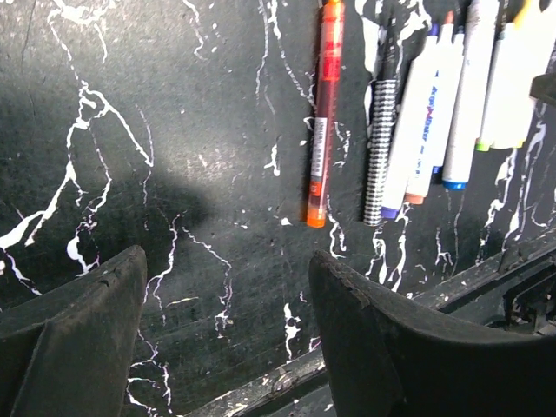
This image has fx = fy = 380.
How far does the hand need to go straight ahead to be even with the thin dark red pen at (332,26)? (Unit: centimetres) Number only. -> 9.8
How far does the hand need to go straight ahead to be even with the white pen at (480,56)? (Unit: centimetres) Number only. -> 13.8
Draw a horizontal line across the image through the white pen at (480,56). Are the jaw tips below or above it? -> below
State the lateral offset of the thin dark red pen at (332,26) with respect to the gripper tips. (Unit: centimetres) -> 4.9 right
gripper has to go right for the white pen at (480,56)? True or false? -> true
